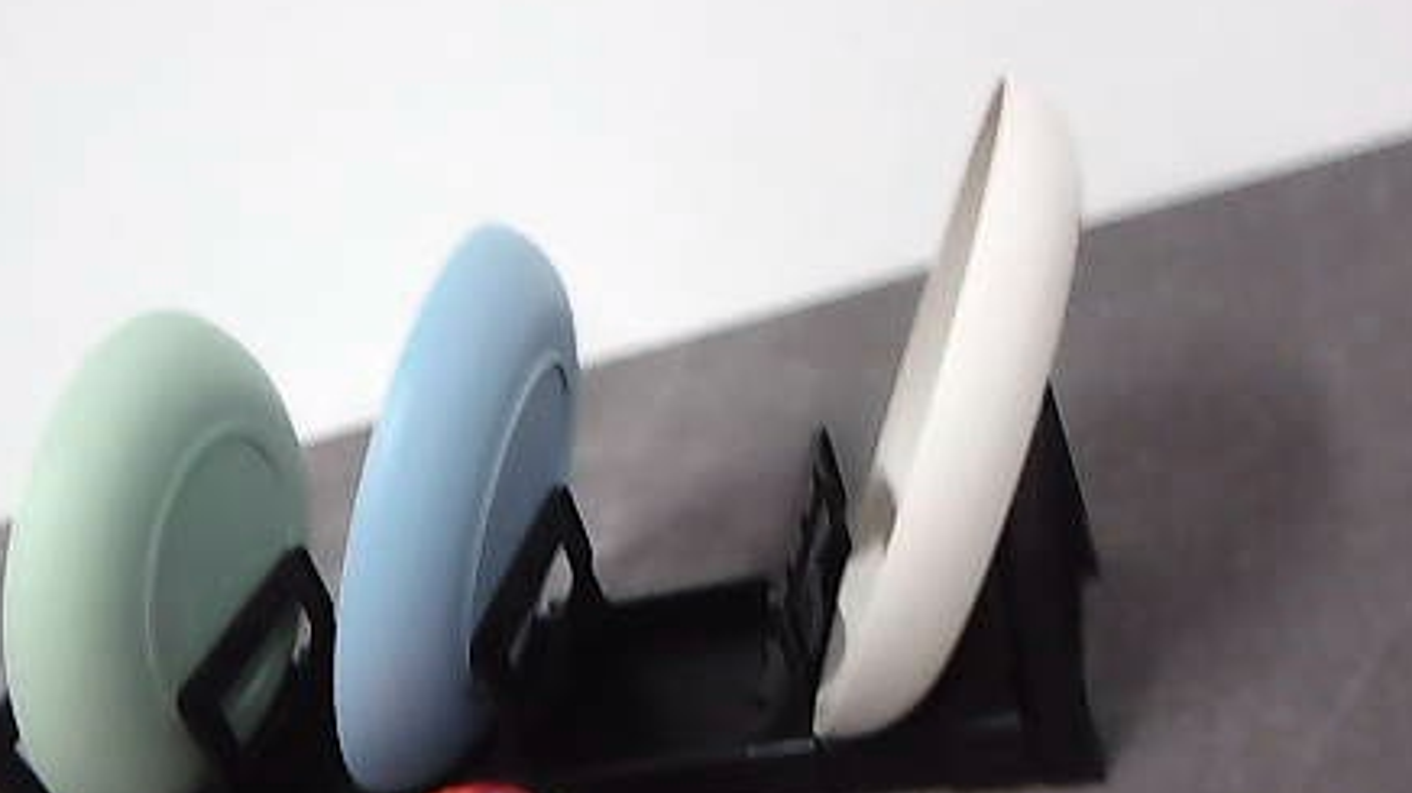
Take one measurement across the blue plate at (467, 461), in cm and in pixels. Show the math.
Real size ≈ 17.8 cm
Edges: (362, 782), (537, 250)
Apparent size = √((537 − 362)² + (782 − 250)²) = 560 px
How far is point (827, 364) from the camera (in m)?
0.722
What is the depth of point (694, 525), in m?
0.639
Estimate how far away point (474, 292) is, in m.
0.427
